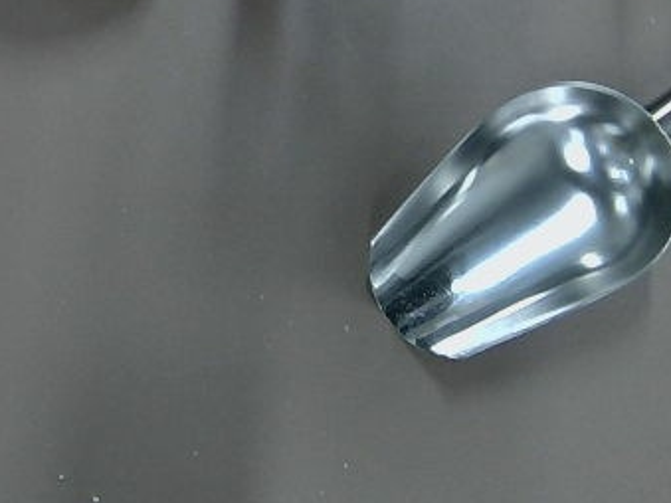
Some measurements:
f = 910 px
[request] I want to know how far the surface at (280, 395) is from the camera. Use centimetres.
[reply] 44.4 centimetres
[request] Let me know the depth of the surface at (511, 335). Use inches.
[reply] 17.1 inches
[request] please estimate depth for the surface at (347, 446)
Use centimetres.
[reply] 44.1 centimetres
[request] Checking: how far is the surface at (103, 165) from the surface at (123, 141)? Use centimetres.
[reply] 1.6 centimetres
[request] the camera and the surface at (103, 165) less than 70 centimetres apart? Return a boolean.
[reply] true
